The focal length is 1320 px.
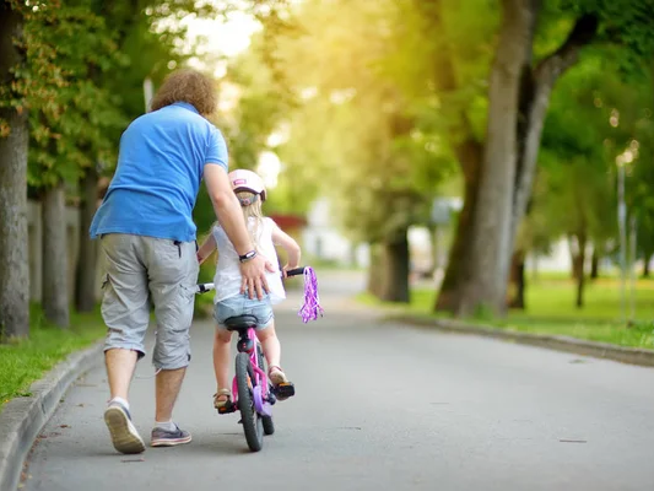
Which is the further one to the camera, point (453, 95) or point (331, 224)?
point (331, 224)

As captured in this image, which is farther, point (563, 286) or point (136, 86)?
point (563, 286)

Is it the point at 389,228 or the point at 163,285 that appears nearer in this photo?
the point at 163,285

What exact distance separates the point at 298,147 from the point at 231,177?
4005cm

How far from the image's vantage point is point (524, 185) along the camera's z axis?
1004 inches

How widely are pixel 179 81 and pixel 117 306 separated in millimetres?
1418

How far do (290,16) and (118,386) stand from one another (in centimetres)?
1808

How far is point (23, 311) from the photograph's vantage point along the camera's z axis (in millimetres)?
16181

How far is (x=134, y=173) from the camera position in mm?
7457

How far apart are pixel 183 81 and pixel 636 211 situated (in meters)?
30.7

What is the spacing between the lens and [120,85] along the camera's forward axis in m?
25.6

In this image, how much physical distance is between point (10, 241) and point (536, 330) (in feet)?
26.7

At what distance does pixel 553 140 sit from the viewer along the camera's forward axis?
103 ft

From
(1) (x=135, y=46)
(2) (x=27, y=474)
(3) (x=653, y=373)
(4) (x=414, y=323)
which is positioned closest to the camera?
(2) (x=27, y=474)

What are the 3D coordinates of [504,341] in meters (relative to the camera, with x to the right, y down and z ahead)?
(2.68, 1.45, 19.94)

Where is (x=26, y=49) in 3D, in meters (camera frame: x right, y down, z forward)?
(-3.57, -2.32, 15.74)

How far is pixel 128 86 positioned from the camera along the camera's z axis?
1019 inches

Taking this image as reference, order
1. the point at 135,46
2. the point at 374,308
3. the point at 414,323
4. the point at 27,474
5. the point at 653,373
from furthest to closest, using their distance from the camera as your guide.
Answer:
the point at 374,308
the point at 414,323
the point at 135,46
the point at 653,373
the point at 27,474

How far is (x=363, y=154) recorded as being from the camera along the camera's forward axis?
145 feet

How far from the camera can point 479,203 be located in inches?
998

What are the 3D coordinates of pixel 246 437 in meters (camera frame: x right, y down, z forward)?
(-0.47, 1.11, 7.67)

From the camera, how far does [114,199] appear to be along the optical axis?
7443 millimetres

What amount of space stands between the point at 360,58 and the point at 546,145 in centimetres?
808
